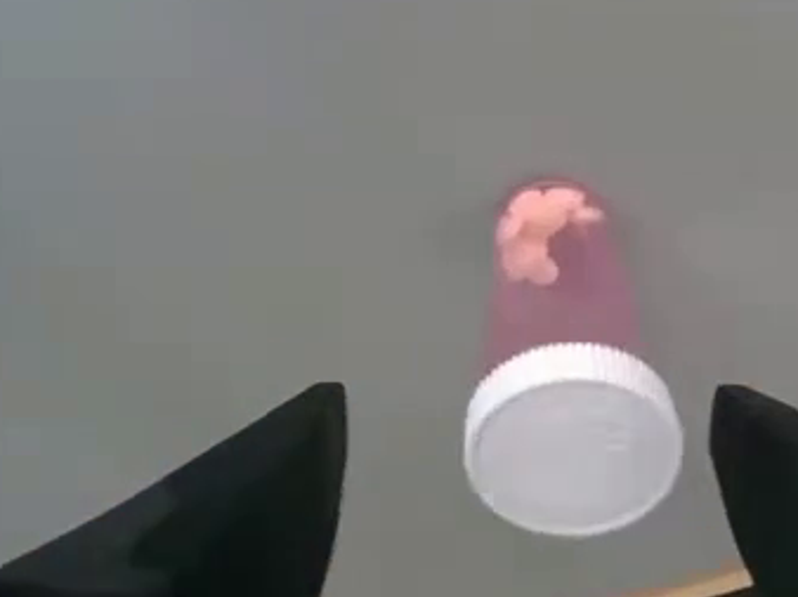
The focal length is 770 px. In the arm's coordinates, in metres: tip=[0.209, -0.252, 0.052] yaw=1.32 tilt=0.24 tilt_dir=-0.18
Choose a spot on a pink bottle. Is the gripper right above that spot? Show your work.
Pink bottle: pixel (574, 428)
Where the gripper would land: (532, 416)
Error right in the picture ≈ 0.002 m
Error up in the picture ≈ 0.015 m
Picture right, in the arm's axes = (cos(yaw), sin(yaw)) = (cos(1.32), sin(1.32)) = (0.248, 0.969)
Picture up, in the arm's axes = (-sin(yaw), cos(yaw)) = (-0.969, 0.248)
Move = error right * picture right + error up * picture up = 0.002 * (0.248, 0.969) + 0.015 * (-0.969, 0.248) = (-0.014, 0.006) m
Target = tip + move = (0.209, -0.252) + (-0.014, 0.006) = (0.195, -0.246) m
Length of the move = sqrt((-0.014)^2 + 0.006^2) = 0.015 m
Lined up (within 0.02 m)? 0.015 < 0.02, so yes
